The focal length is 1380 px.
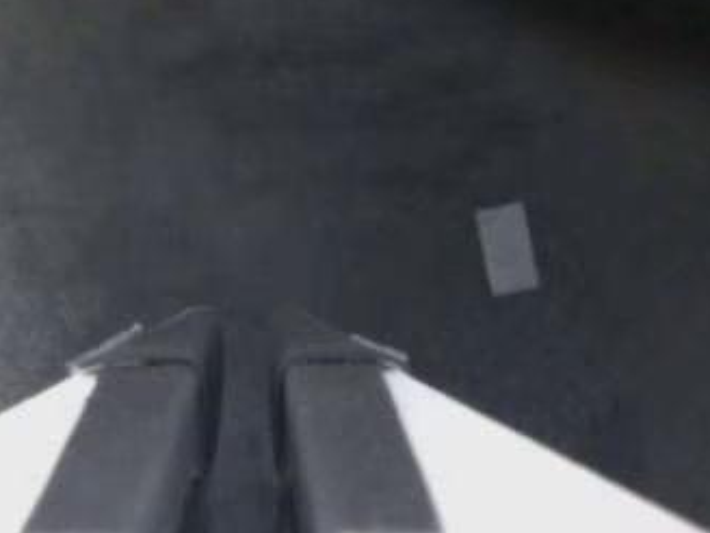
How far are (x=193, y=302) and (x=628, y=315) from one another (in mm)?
90

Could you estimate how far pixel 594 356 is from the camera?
0.939 feet

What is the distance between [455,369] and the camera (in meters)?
0.287

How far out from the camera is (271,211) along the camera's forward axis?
29.7 centimetres

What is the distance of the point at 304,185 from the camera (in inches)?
11.77

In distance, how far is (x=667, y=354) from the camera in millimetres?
286

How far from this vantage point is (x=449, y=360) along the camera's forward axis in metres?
0.287

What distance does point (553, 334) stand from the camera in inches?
11.34

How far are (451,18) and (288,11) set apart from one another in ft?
0.117

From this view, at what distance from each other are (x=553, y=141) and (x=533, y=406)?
57mm

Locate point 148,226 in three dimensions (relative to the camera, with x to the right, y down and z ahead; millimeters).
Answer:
(-45, -9, 297)

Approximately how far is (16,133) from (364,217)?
80 mm

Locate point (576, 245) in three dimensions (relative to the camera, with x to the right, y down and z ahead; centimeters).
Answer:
(4.6, -0.4, 29.3)

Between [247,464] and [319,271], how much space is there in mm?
44

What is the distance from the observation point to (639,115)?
11.85 inches

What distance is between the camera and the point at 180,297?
29.3cm

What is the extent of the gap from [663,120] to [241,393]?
10.6cm

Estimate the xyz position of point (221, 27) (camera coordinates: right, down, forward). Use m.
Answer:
(-0.030, -0.053, 0.310)
